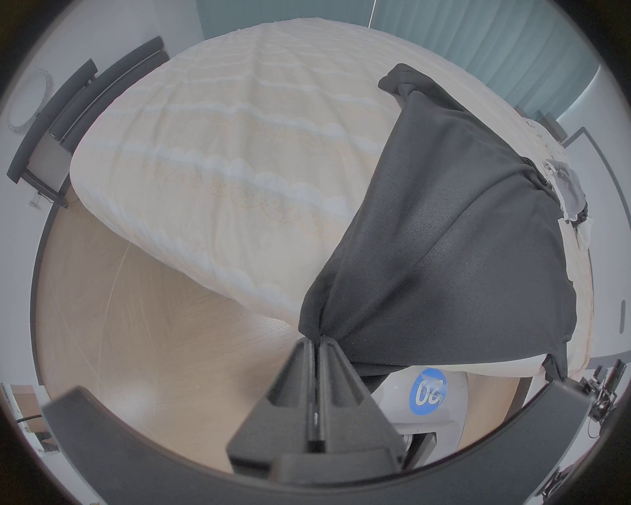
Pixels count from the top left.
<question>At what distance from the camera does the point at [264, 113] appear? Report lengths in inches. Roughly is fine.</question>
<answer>5 in</answer>
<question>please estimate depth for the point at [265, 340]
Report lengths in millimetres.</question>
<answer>478 mm</answer>
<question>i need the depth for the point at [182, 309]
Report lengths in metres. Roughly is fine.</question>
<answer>0.48 m</answer>
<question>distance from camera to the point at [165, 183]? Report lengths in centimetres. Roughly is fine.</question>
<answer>11 cm</answer>
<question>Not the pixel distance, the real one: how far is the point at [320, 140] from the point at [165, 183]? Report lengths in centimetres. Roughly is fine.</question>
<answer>14 cm</answer>
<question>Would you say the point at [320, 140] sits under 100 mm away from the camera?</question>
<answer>No</answer>
